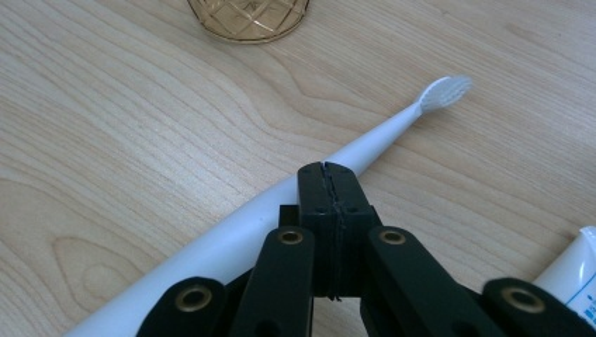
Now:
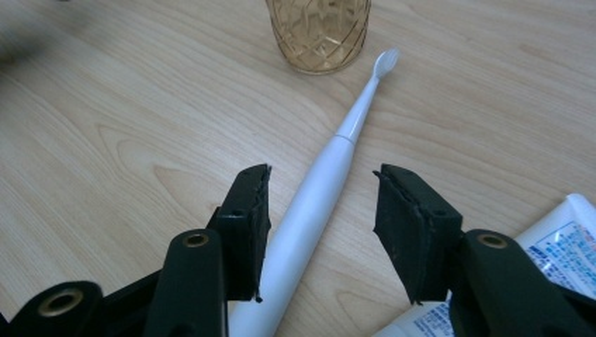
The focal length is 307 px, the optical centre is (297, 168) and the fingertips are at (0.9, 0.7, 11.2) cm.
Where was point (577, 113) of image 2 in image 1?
[578, 113]
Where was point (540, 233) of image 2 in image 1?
[559, 290]
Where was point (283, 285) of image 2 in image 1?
out of view
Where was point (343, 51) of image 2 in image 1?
[279, 12]
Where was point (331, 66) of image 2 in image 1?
[262, 34]
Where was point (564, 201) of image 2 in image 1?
[578, 238]
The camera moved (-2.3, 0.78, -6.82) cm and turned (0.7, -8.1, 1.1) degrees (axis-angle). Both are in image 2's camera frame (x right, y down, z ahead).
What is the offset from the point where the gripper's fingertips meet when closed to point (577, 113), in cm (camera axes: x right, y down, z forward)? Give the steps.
Match in image 1: (578, 113)
Lens distortion: small
With the camera's turn undone = (578, 113) rotated by (-0.7, 8.1, -1.1) degrees = (668, 102)
Disparity in x = 668 - 577 = 91 px
Pixels from centre = 668 - 297 = 371 px
Depth = (focal length · move right - pixels from centre · move ahead) / disparity = (307 · (-2.3) - 371 · (-6.82)) / 91 = (-706.1 - (-2530.22)) / 91 = 1824.12 / 91 = 20.0 cm
Right of the camera ≈ 18.4 cm
Down from the camera ≈ -3.6 cm
From the fingertips = (right, down, depth) - fingertips = (18.4, -3.6, 20.0) - (0.9, 0.7, 11.2) = (17.5, -4.3, 8.8) cm
Between the fingers? no
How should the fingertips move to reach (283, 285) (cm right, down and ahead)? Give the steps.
Match in image 1: out of view, so can't triangulate
Estimated depth ≈ 16.5 cm
Right of the camera = (x - centre x) · depth / focal length = (283 - 297) · 16.5 / 307 = -0.8 cm
Down from the camera = (y - centre y) · depth / focal length = (285 - 168) · 16.5 / 307 = 6.3 cm
From the fingertips = (right, down, depth) - fingertips = (-0.8, 6.3, 16.5) - (0.9, 0.7, 11.2) = (-1.7, 5.6, 5.3) cm
Between the fingers? no
